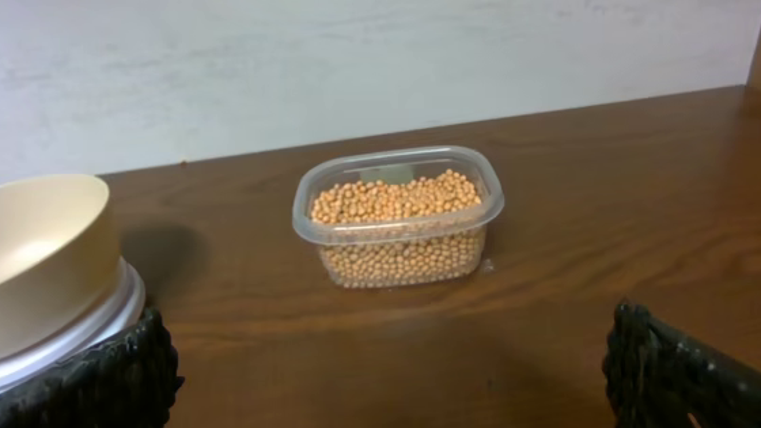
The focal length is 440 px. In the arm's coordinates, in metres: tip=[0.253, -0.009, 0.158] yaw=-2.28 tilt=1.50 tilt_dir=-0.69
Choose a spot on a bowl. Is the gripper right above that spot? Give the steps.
Bowl: pixel (36, 241)
Where the gripper would land: below the image
Offset right in the image ≈ -0.316 m
Offset up in the image ≈ 0.240 m
Image right, in the arm's axes = (cos(yaw), sin(yaw)) = (cos(-2.28), sin(-2.28)) = (-0.651, -0.759)
Image up, in the arm's axes = (-sin(yaw), cos(yaw)) = (0.759, -0.651)
Move = offset right * image right + offset up * image up = -0.316 * (-0.651, -0.759) + 0.240 * (0.759, -0.651) = (0.388, 0.084) m
Goal = tip + move = (0.253, -0.009) + (0.388, 0.084) = (0.641, 0.075) m
Distance to move = sqrt(0.388^2 + 0.084^2) = 0.397 m
Lined up (within 0.02 m)? 0.397 >= 0.02, so no
